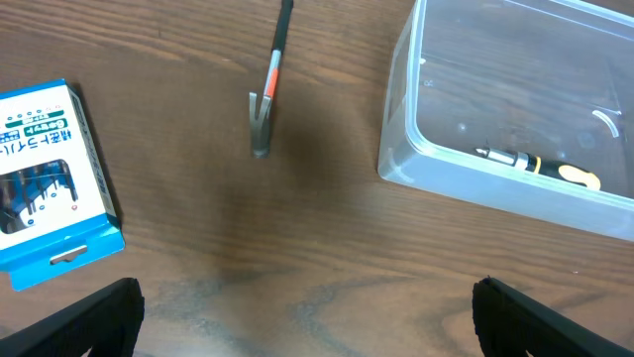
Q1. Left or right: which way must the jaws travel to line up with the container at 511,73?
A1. right

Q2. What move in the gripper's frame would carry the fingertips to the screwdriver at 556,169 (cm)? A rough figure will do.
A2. right: 23, then down: 6, then forward: 21

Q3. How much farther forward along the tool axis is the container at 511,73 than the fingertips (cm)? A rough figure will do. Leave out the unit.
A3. 32

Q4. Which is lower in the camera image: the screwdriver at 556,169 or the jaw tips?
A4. the jaw tips

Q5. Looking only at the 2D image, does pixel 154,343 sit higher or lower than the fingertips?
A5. lower

